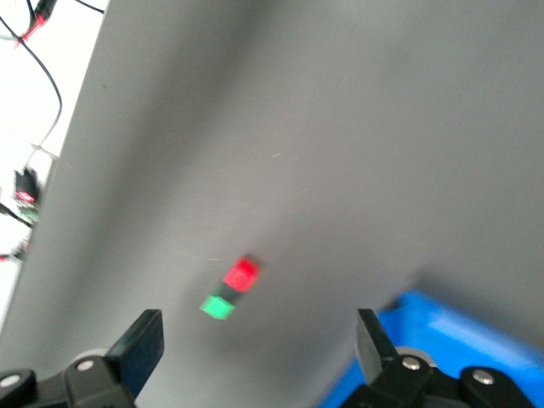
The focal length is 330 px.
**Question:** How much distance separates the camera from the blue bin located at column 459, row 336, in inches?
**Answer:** 19.0 in.

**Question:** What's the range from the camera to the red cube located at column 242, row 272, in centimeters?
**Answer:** 53.5 cm.

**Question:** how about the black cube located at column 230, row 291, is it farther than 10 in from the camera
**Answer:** Yes.

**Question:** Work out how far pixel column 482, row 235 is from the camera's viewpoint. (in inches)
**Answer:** 20.3 in.

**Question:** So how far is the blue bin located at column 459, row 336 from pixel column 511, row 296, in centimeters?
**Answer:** 14.3 cm.

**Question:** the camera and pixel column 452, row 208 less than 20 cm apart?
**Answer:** No.

